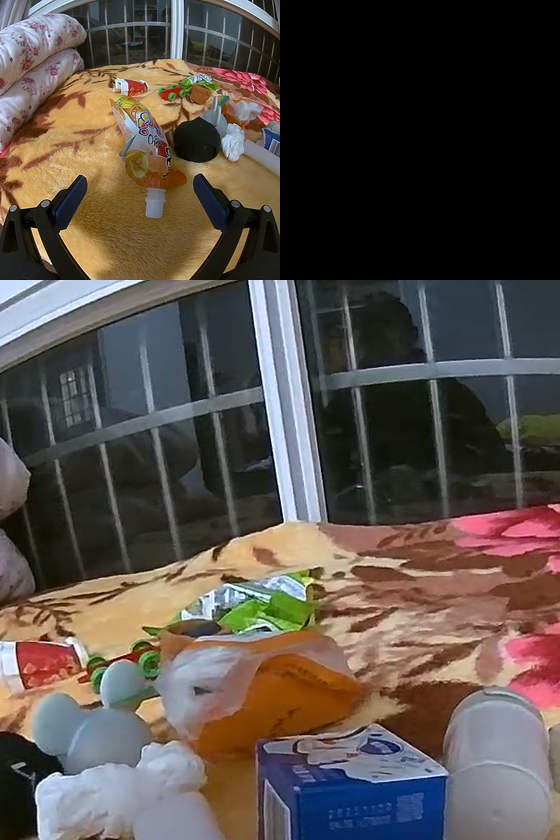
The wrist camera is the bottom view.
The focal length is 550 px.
1. How far does the camera sit from point (x=345, y=507), in m?
approximately 0.826m
2. Depth to the white jar seen at (x=496, y=778), please. Report lengths in m.
approximately 0.178m
3. Judge whether the blue box seen at (x=349, y=829) lies more than 0.084m away from the camera. Answer yes or no.
yes
